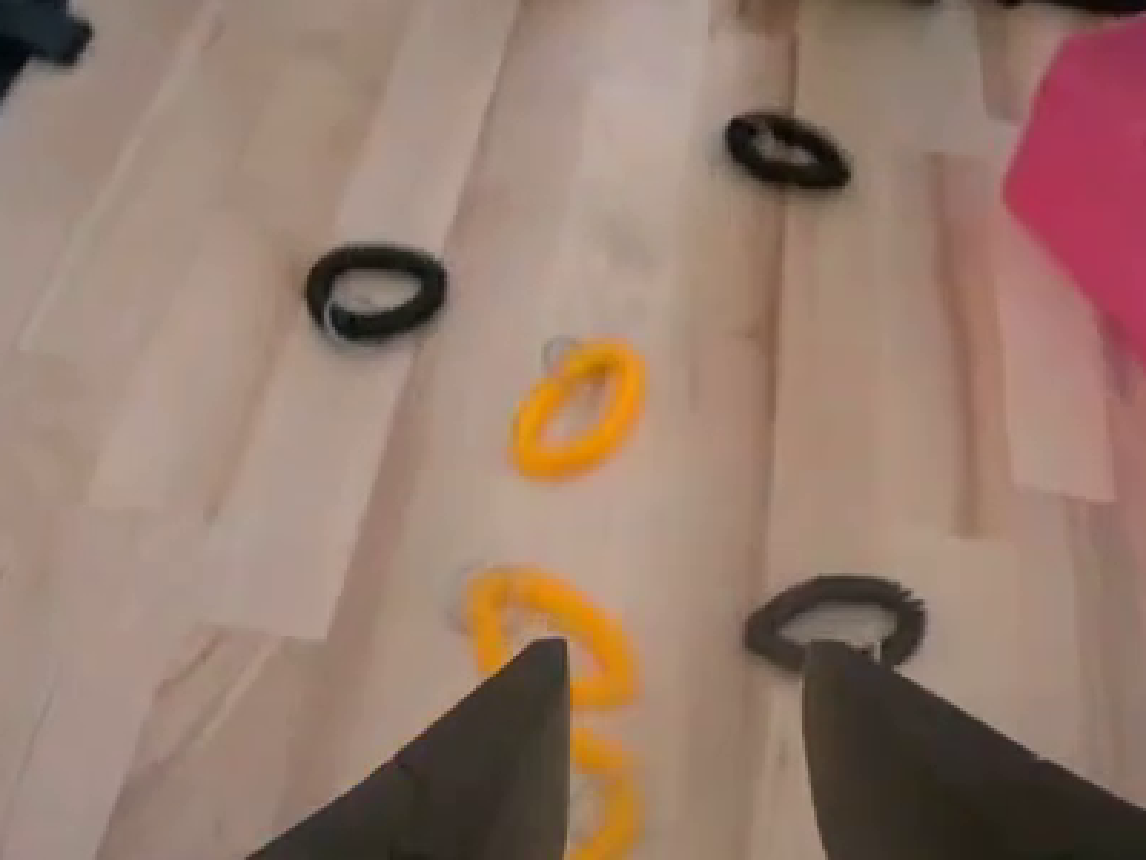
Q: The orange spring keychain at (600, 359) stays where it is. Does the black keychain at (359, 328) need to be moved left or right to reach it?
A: Right.
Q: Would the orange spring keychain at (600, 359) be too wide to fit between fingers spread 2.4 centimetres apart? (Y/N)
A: Y.
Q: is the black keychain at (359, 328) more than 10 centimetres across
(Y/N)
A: N.
